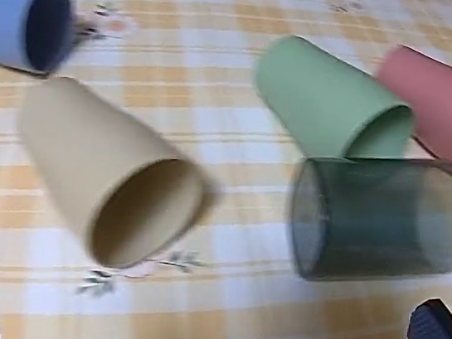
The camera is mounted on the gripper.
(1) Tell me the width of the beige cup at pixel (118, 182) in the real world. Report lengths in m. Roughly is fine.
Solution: 0.06 meters
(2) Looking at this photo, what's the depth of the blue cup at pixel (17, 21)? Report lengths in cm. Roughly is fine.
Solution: 32 centimeters
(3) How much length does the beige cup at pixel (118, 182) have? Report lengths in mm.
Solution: 120 millimeters
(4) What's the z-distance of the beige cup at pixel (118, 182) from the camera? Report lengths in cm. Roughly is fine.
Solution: 22 centimeters
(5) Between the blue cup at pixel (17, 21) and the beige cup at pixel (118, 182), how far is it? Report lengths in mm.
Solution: 165 millimeters
